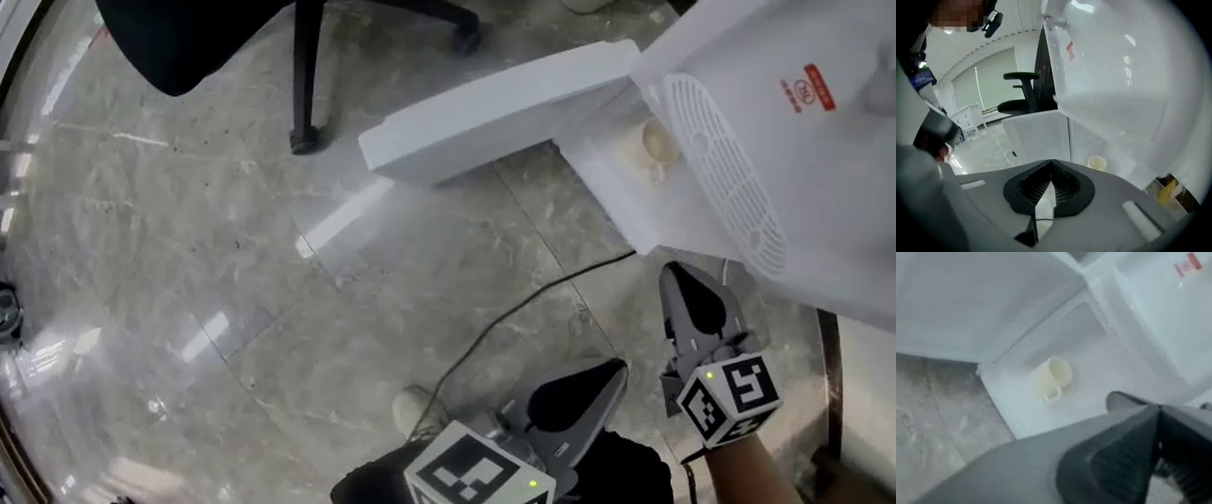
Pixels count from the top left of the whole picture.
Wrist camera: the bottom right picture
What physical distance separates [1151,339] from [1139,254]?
0.467 feet

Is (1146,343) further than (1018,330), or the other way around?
(1018,330)

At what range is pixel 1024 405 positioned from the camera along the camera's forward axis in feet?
1.680

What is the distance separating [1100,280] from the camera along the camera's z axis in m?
0.257

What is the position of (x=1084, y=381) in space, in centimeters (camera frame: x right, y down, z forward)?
(7.3, 1.0, 46.3)

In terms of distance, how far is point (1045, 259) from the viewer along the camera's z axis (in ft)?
0.765

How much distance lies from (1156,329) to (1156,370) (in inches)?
2.58

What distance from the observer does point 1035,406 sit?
51.0 cm

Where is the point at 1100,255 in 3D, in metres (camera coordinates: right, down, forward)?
(0.158, -0.531, 0.674)

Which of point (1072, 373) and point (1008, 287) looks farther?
point (1072, 373)

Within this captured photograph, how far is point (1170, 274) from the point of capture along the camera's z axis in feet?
0.682

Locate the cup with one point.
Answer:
(1053, 378)

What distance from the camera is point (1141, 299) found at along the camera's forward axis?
0.801ft

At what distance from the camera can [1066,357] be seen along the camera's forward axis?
48.6 cm

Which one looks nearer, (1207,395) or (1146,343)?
(1146,343)

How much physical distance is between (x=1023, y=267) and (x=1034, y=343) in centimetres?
22.9

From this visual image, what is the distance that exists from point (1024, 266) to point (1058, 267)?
0.163ft

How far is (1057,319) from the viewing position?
1.266 feet
